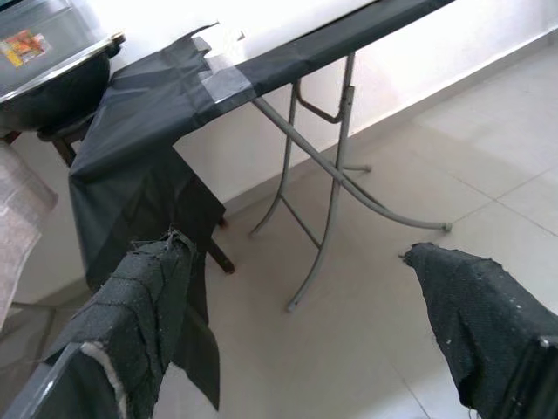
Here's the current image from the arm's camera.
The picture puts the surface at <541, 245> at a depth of 0.95 m.
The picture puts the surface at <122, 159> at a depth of 0.48 m.
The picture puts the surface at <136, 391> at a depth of 0.07 m.
